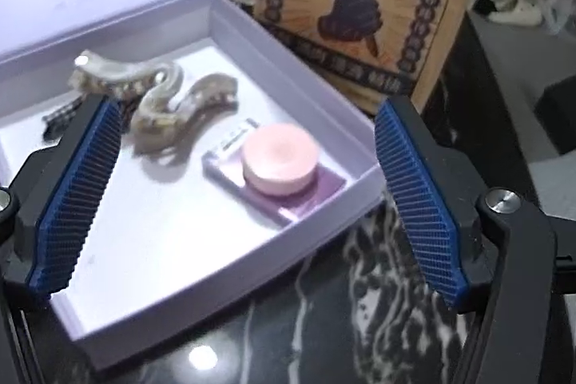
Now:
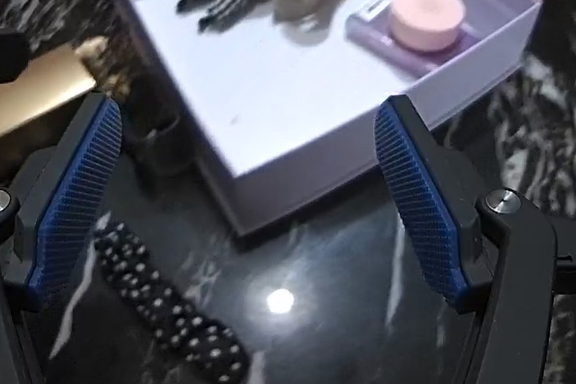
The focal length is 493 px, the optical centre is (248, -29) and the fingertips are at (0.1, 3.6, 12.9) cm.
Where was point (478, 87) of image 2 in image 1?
[334, 227]
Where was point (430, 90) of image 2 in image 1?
[283, 236]
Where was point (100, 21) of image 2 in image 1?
out of view
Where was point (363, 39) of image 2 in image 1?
[220, 177]
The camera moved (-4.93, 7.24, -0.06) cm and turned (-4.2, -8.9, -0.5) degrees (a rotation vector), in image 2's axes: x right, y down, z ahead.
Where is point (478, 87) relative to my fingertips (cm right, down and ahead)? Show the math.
In image 1: (334, 227)
Lens distortion: too large to triangulate
Depth ≈ 28.1 cm
Right of the camera ≈ 14.5 cm
Down from the camera ≈ 7.3 cm
Offset = (right, down, depth) - fingertips = (14.5, 7.3, 28.1) - (0.1, 3.6, 12.9) = (14.4, 3.7, 15.2) cm
Between the fingers? no
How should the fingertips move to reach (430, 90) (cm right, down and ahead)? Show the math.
In image 1: (283, 236)
Lens distortion: too large to triangulate
Depth ≈ 24.4 cm
Right of the camera ≈ 9.6 cm
Down from the camera ≈ 6.3 cm
Offset = (right, down, depth) - fingertips = (9.6, 6.3, 24.4) - (0.1, 3.6, 12.9) = (9.5, 2.7, 11.5) cm
Between the fingers? no
